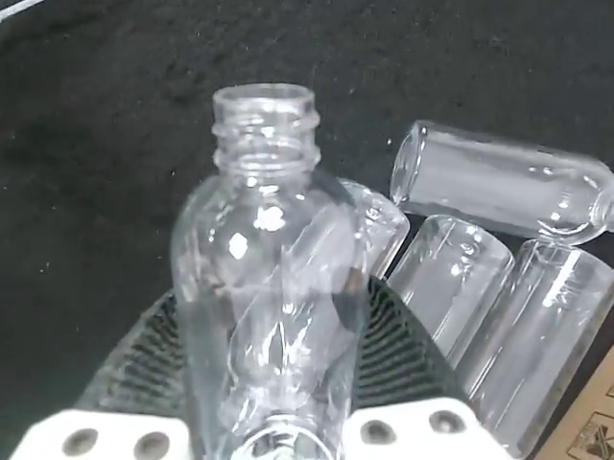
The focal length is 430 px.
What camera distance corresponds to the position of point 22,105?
8.53 inches

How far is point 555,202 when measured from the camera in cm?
19.2

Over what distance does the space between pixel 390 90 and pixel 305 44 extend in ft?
0.164

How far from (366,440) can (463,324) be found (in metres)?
0.118

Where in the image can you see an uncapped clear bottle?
(264, 220)

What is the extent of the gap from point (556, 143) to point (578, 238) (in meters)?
0.053

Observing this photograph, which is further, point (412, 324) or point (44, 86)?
point (44, 86)

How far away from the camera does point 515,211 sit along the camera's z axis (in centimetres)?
19.5

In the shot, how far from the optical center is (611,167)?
0.717ft

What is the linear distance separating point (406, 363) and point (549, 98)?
0.597 ft

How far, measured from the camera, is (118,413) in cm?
9.4

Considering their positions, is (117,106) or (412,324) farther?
(117,106)

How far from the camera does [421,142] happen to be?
7.27 inches

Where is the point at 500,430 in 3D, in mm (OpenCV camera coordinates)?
(84, 86, 183)

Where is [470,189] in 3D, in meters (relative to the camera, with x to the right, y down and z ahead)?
(0.072, -0.015, 0.185)

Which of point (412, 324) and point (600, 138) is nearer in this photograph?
point (412, 324)

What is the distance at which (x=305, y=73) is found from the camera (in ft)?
0.731

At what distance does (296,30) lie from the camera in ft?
0.742
